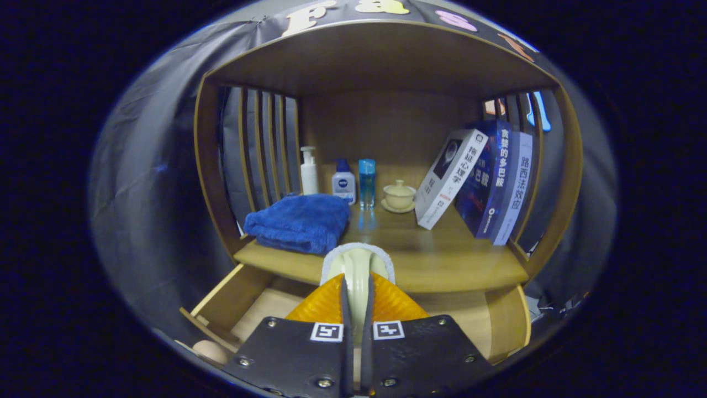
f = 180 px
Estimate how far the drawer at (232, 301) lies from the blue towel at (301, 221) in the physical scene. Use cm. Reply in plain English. A straight line from the blue towel at (301, 221) to the drawer at (232, 301) would be 24.2 centimeters long.
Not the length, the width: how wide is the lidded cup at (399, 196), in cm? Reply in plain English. Edge to edge, the lidded cup at (399, 196) spans 7.1 centimeters.
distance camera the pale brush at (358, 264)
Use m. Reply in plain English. Measured from the camera, the pale brush at (358, 264) is 0.139 meters away.
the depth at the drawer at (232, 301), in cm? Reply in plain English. From the viewpoint of this photo, the drawer at (232, 301) is 23.4 centimeters away.
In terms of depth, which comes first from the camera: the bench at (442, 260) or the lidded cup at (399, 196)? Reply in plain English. From the camera's viewpoint, the closer of the bench at (442, 260) and the lidded cup at (399, 196) is the bench.
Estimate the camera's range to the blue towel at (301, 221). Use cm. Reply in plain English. The camera is separated from the blue towel at (301, 221) by 28.8 centimeters.
